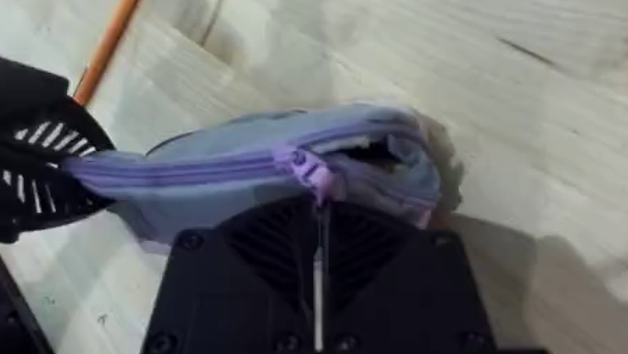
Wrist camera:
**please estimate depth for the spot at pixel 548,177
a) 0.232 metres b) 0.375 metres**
a

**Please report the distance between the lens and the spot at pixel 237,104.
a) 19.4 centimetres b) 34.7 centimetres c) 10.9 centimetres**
b

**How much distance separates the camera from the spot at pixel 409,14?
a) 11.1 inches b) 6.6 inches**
a

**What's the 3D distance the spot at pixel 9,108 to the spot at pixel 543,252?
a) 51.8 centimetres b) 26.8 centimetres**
b

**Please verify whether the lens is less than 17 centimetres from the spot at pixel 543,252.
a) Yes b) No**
b

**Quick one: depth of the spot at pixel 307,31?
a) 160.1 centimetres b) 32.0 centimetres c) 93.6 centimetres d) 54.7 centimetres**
b

